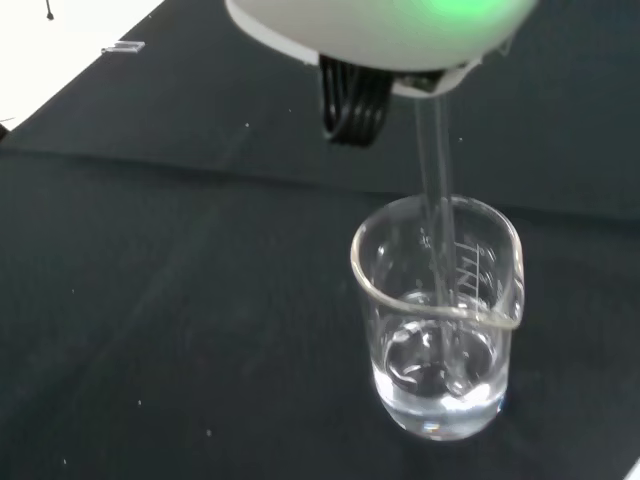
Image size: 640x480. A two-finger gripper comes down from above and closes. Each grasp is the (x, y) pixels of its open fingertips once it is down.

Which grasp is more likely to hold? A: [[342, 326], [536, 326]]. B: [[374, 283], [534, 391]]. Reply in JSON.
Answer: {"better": "A", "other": "finger_hits_object"}

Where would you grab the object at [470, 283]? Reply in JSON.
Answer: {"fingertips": [[334, 295], [543, 293]]}

